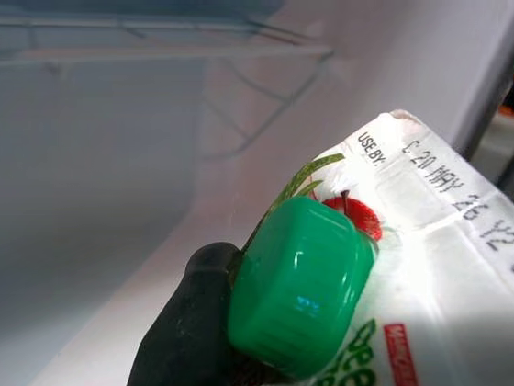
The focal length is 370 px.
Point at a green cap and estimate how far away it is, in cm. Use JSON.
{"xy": [292, 316], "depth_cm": 6.1}
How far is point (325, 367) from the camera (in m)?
0.065
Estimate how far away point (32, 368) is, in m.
0.253
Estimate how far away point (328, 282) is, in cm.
6.1
